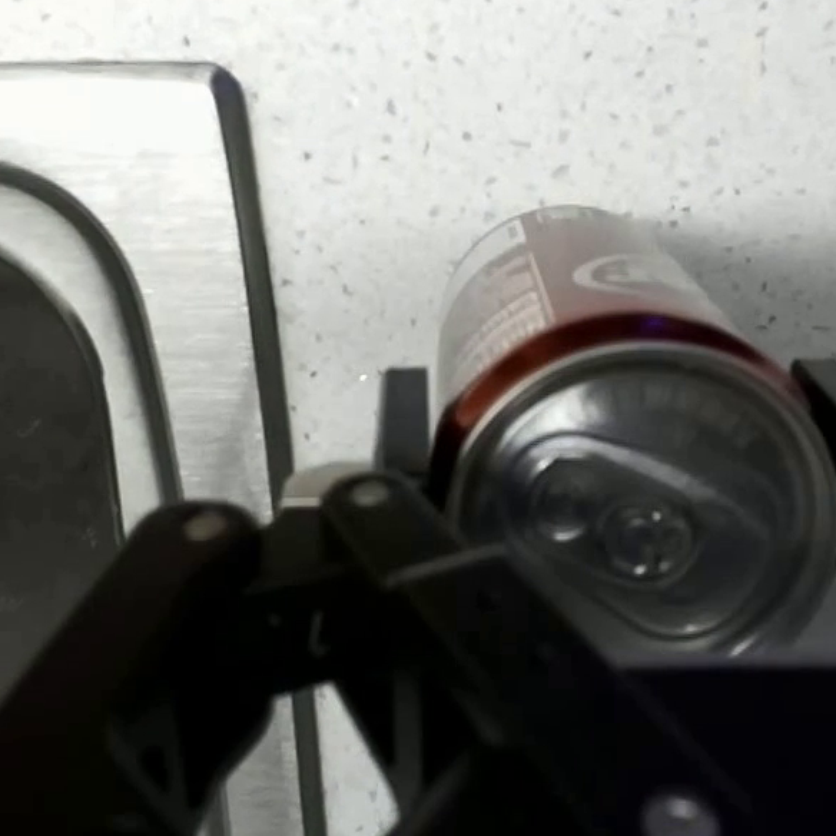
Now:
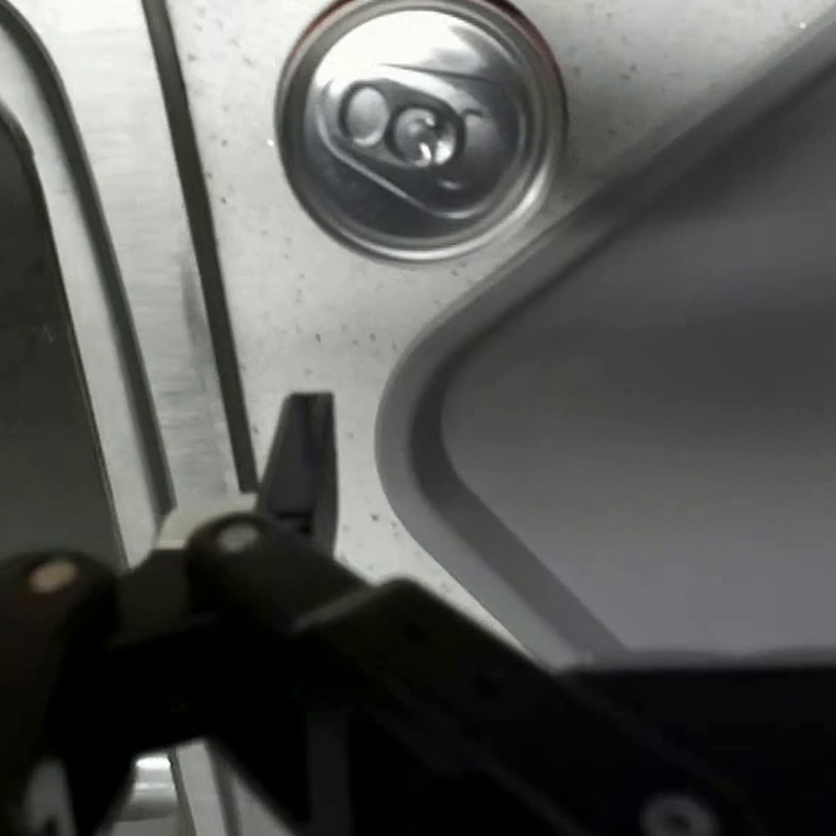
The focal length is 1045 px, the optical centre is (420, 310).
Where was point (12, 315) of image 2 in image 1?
[53, 514]
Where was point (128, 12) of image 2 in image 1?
[221, 232]
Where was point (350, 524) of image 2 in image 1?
hidden
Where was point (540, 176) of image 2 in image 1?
hidden
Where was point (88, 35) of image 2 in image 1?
[175, 253]
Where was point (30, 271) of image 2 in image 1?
[78, 468]
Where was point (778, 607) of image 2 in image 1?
out of view
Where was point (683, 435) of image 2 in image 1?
hidden
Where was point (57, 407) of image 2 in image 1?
hidden
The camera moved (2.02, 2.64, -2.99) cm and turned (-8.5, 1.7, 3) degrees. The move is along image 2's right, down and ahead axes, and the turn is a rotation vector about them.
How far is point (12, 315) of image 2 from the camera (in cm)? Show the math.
Same point in image 1: (53, 514)
Lens distortion: small
Without the rotation = (53, 514) rotated by (8.5, -1.7, -3) degrees = (32, 377)
Shift in y = 377 - 315 = 62 px
Pixels from centre = 377 - 310 = 67 px
Depth = (focal length × move down - pixels from centre × move ahead) / shift = (1045 × 2.64 - 67 × (-2.99)) / 62 = (2758.8 - (-200.33)) / 62 = 2959.13 / 62 = 47.7 cm
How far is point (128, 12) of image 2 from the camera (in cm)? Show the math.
Same point in image 1: (221, 232)
Lens distortion: small
Without the rotation = (221, 232) rotated by (8.5, -1.7, -3) degrees = (176, 84)
Shift in y = 84 - 12 = 72 px
Pixels from centre = 84 - 310 = -226 px
Depth = (focal length × move down - pixels from centre × move ahead) / shift = (1045 × 2.64 - (-226) × (-2.99)) / 72 = (2758.8 - 675.74) / 72 = 2083.06 / 72 = 28.9 cm
